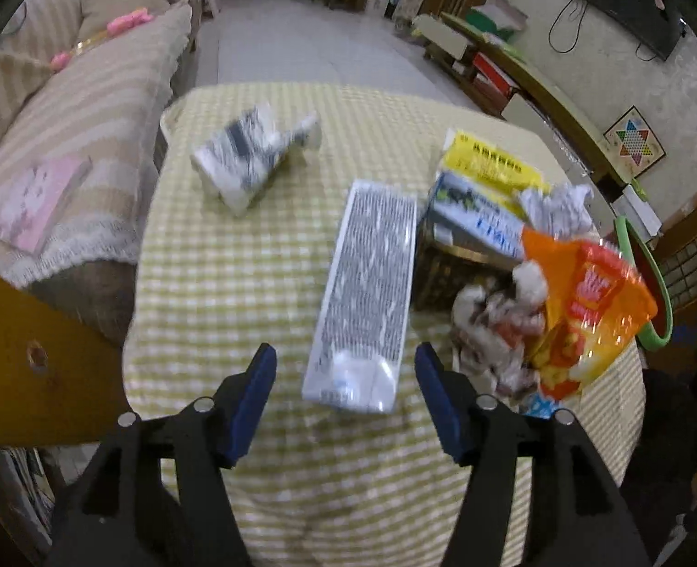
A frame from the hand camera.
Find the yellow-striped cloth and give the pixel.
(239, 282)
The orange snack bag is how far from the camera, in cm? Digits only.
12.4
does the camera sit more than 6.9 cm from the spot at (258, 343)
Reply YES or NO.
YES.
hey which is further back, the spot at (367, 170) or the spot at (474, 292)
spot at (367, 170)
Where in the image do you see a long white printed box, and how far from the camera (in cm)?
(367, 296), 11.9 cm
